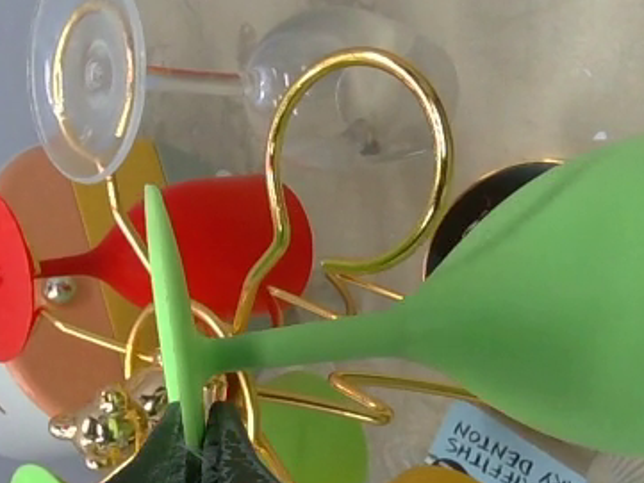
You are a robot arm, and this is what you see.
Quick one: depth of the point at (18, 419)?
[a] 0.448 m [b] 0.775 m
[a] 0.448 m
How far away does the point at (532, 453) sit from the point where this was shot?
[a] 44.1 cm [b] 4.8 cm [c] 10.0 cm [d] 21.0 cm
[a] 44.1 cm
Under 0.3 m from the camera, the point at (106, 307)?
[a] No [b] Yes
[a] No
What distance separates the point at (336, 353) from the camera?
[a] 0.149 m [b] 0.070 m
[a] 0.149 m
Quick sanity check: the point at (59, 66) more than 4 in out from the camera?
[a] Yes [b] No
[a] Yes
